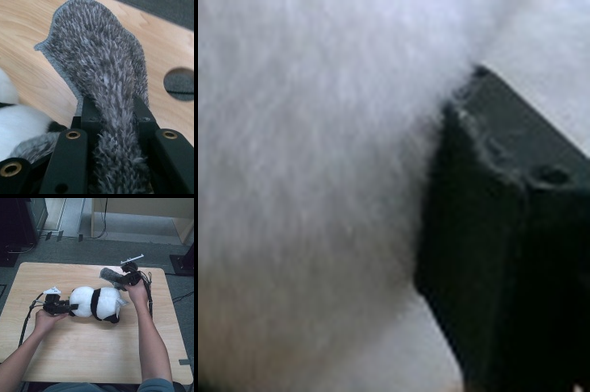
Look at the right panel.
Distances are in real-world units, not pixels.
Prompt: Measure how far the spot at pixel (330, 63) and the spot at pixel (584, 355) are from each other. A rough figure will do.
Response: roughly 4 cm

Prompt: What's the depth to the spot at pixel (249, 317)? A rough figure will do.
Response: roughly 11 cm

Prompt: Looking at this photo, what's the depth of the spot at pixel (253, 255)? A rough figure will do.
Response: roughly 10 cm

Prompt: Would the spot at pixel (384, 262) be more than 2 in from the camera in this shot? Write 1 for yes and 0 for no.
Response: 1

